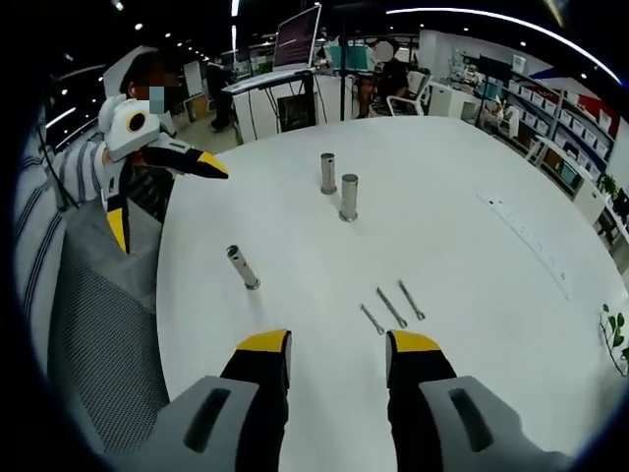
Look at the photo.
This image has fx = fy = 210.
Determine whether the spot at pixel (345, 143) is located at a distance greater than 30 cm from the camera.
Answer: Yes.
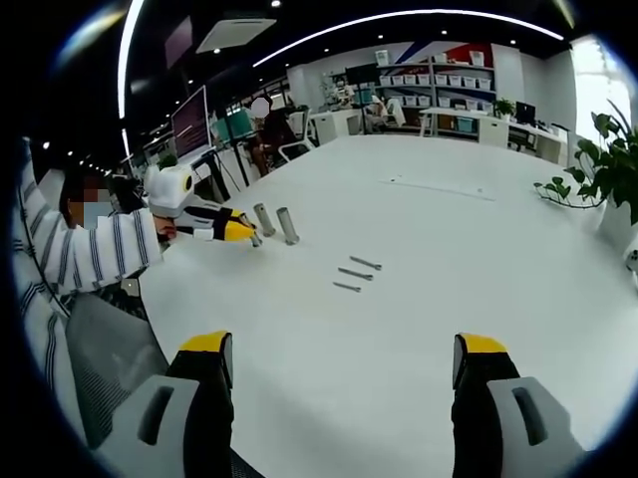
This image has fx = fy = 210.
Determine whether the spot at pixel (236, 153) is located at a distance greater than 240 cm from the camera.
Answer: No.
